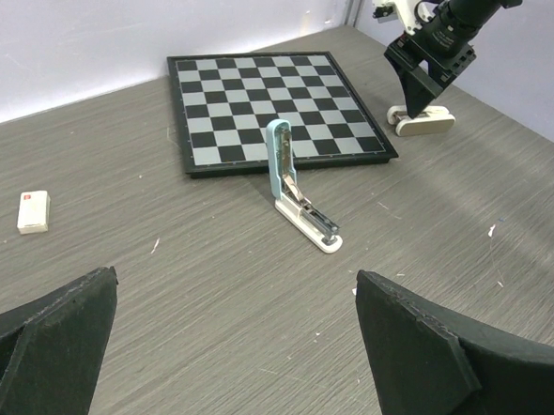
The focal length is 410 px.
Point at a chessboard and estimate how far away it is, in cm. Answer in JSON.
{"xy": [238, 91], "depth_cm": 67.7}
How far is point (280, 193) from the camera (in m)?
0.519
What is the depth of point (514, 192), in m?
0.600
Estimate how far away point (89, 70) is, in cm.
66.4
